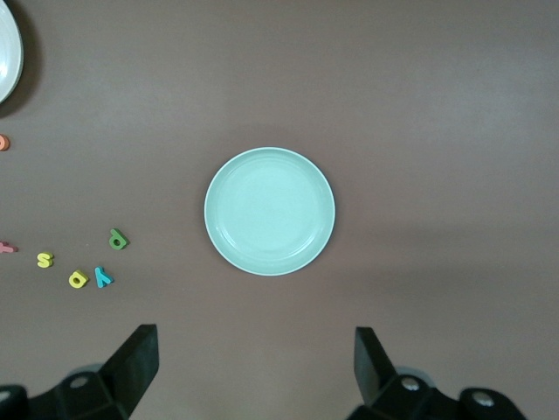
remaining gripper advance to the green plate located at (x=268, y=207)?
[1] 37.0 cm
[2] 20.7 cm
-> 1
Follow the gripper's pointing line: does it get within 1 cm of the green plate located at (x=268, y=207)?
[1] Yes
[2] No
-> 2
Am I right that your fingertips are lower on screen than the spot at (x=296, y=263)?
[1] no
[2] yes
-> 2
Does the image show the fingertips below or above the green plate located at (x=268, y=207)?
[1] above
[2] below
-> 2
